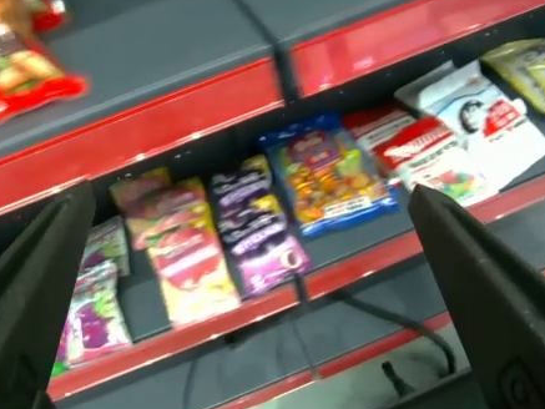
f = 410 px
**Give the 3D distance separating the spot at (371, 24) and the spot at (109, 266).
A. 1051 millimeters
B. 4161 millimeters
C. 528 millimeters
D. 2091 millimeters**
C

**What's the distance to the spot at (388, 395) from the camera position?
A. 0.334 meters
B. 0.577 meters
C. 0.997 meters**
C

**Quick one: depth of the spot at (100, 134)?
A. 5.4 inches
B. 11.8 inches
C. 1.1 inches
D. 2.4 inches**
B

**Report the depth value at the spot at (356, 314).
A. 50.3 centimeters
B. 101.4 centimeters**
B

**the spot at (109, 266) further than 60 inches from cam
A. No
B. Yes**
A

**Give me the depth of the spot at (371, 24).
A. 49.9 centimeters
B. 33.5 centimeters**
B

